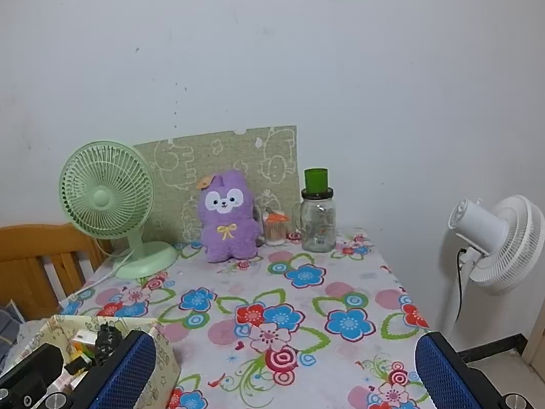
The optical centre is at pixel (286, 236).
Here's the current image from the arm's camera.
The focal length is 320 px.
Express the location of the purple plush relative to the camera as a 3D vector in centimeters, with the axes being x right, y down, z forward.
(-11.8, -3.3, 69.9)
